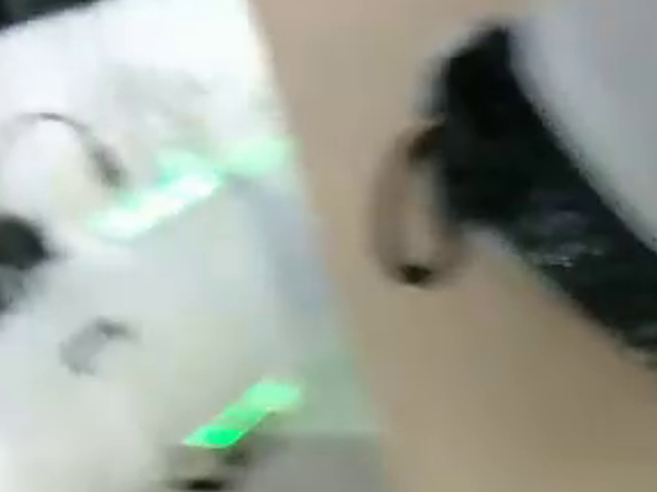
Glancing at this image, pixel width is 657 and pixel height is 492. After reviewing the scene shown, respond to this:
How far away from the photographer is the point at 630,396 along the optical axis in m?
0.287

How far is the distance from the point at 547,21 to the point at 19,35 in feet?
1.629

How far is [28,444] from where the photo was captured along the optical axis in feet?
1.179

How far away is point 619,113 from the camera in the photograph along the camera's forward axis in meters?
0.170

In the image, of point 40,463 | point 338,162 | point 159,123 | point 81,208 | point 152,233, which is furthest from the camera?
point 81,208

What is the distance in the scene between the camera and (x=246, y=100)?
1.619 ft

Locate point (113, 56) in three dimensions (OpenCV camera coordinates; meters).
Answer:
(-0.144, -0.127, 0.540)

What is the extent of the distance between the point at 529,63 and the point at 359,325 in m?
0.177

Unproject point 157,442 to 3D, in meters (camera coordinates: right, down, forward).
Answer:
(-0.092, 0.101, 0.429)

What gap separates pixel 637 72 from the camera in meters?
0.179

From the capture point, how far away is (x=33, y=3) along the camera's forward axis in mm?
473

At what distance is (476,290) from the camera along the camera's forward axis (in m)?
0.303

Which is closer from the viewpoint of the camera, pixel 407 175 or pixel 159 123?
pixel 407 175

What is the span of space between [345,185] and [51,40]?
1.129 feet

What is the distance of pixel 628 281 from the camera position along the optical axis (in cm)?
17.4

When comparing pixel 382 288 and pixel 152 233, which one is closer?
pixel 382 288

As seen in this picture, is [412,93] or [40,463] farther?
[40,463]

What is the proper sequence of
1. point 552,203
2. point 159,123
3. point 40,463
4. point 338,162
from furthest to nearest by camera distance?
point 159,123 > point 40,463 > point 338,162 > point 552,203

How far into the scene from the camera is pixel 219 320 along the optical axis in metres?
0.471

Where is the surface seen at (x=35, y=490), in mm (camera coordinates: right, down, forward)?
(-137, 106, 356)

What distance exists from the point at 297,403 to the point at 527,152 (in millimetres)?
392

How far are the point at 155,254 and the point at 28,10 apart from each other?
17.1 centimetres

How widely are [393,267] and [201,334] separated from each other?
0.175m
